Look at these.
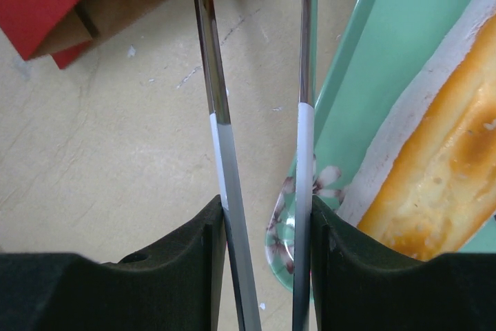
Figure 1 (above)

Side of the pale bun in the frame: right.
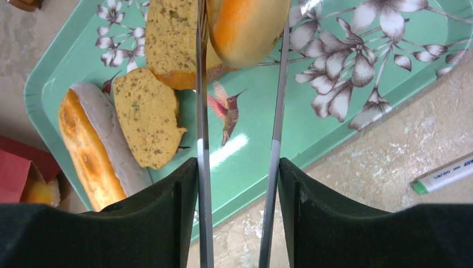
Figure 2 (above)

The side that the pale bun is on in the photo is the left.
